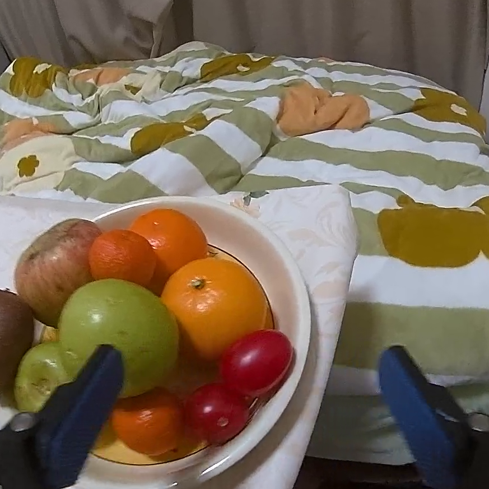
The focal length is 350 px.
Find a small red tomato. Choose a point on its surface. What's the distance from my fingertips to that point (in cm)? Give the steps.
Where the fingertips would meet: at (251, 352), depth ≈ 12.9 cm
Small red tomato: at (255, 364), depth ≈ 14.4 cm
Ahead = object depth − fingertip depth = 14.4 − 12.9 = 1.5 cm
Right of the fingertips ≈ 0.2 cm
Down from the fingertips ≈ 0.9 cm
Straight-line distance = √(ahead² + right² + down²) = √(1.5² + 0.2² + 0.9²) = 1.8 cm
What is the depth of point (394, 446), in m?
0.436
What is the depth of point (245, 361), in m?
0.144
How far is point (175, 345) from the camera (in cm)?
14.2
